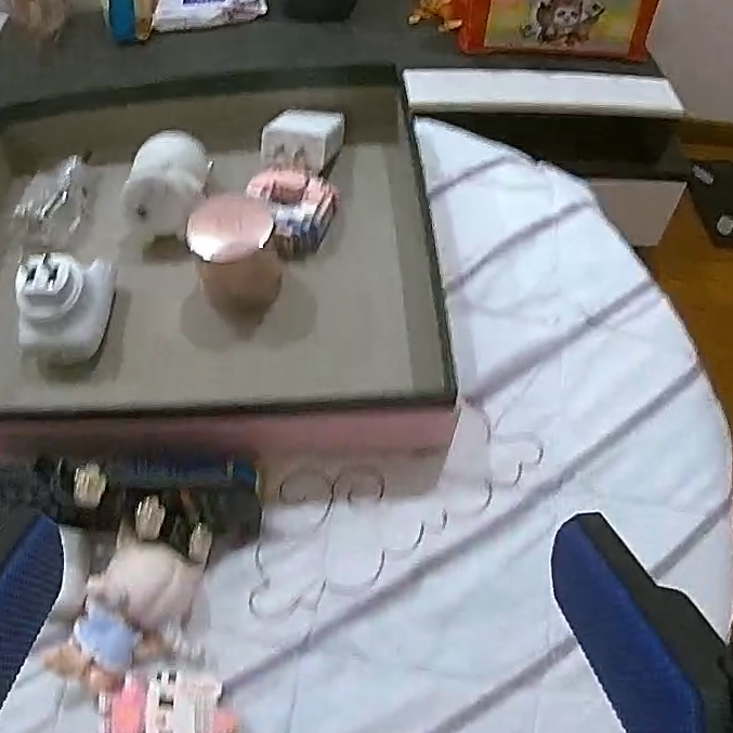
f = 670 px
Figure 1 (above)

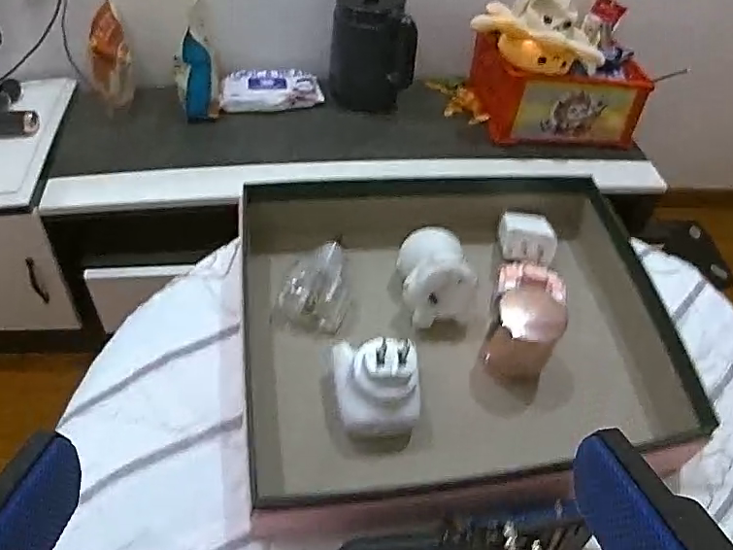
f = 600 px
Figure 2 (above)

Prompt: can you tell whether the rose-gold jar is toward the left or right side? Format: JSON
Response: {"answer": "right"}

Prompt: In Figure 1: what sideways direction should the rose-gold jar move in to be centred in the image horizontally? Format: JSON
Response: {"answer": "right"}

